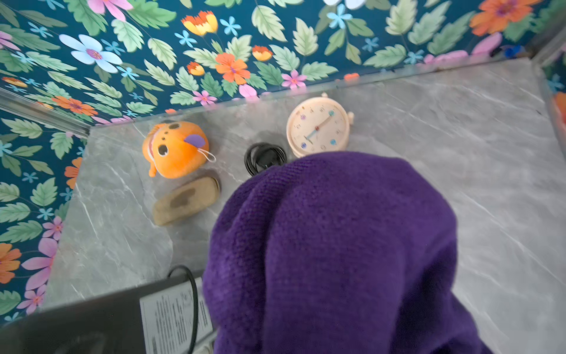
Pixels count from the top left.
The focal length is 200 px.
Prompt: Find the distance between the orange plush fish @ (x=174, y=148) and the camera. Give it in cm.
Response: 40

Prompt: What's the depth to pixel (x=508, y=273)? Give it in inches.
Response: 12

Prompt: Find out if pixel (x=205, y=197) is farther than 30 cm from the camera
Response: Yes

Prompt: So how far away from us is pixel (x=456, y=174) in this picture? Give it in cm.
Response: 34

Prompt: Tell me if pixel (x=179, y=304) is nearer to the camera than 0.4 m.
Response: Yes

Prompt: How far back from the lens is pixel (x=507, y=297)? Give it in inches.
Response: 11

